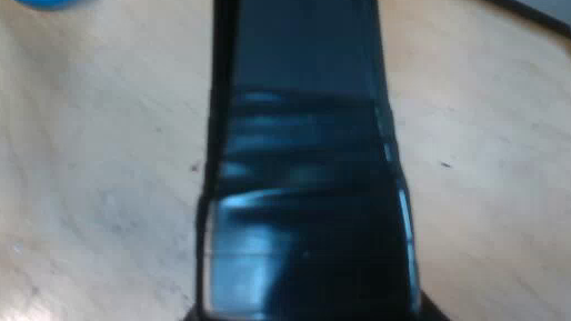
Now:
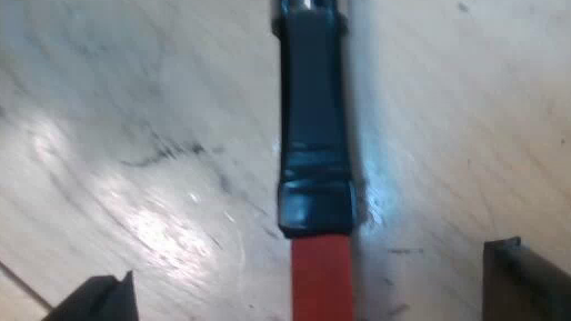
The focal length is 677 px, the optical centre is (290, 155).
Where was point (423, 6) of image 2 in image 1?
[412, 166]
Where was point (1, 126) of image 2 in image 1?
[37, 304]
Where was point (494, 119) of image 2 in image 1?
[487, 256]
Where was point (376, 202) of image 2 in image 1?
out of view
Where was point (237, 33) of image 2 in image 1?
hidden
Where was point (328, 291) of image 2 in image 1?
out of view
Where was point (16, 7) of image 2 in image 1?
[51, 195]
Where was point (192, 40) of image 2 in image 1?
hidden
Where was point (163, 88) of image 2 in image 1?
[192, 255]
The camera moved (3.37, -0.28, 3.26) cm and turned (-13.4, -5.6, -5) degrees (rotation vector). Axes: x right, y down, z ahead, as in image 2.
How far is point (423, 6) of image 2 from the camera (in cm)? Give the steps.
Match in image 1: (412, 166)
Lens distortion: small
Without the rotation = (412, 166) rotated by (13.4, 5.6, 5) degrees = (491, 18)
Shift in x = 491 - 423 = 68 px
Pixels from centre = 491 - 290 = 201 px
Depth = (focal length * move right - pixels from centre * move ahead) / shift = (677 * 3.37 - 201 * 3.26) / 68 = (2281.49 - 655.26) / 68 = 1626.23 / 68 = 23.9 cm
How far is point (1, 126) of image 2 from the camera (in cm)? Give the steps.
Match in image 1: (37, 304)
Lens distortion: small
Without the rotation = (37, 304) rotated by (13.4, 5.6, 5) degrees = (110, 123)
Shift in x = 110 - 1 = 109 px
Pixels from centre = 110 - 290 = -180 px
Depth = (focal length * move right - pixels from centre * move ahead) / shift = (677 * 3.37 - (-180) * 3.26) / 109 = (2281.49 - (-586.8)) / 109 = 2868.29 / 109 = 26.3 cm
